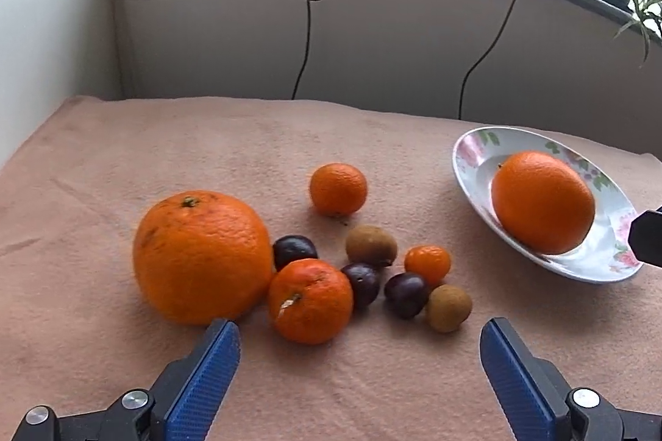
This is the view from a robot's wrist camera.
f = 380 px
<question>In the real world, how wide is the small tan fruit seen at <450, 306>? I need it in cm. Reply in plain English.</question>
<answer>Something like 2.6cm.</answer>
